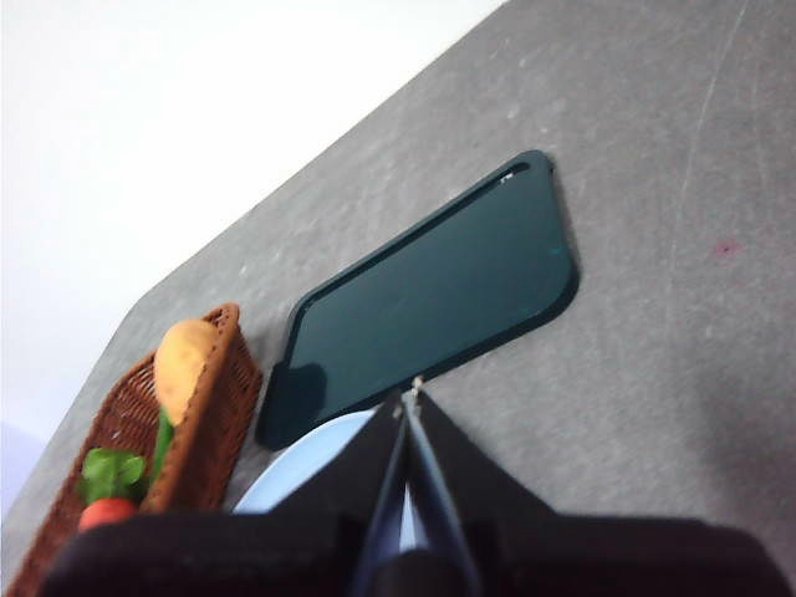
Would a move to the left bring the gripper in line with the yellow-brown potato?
yes

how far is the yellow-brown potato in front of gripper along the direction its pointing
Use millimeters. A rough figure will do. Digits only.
290

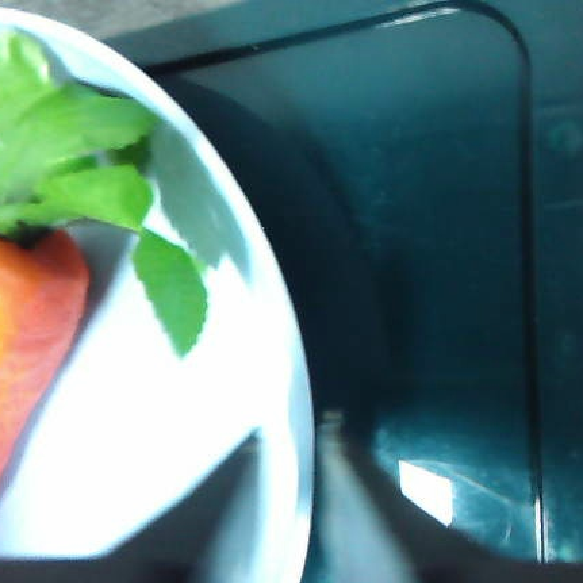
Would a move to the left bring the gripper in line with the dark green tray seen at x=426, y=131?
no

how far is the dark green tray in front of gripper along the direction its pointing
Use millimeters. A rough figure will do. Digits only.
32

